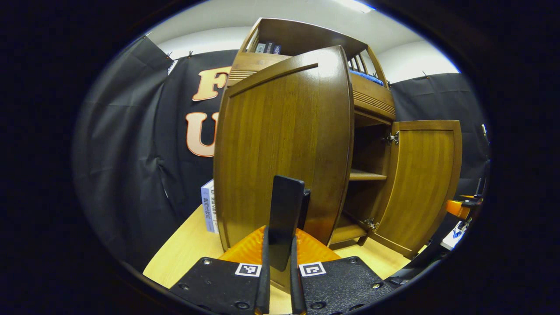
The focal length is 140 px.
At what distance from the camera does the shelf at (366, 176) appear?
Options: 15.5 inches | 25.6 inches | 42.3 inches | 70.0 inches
15.5 inches
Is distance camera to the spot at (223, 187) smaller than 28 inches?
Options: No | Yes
Yes
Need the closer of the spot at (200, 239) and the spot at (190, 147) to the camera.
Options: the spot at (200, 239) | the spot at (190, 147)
the spot at (200, 239)
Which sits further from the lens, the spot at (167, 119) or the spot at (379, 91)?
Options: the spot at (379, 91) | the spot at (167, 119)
the spot at (167, 119)
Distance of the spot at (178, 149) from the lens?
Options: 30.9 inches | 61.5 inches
30.9 inches
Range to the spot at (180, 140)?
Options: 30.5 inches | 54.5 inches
30.5 inches
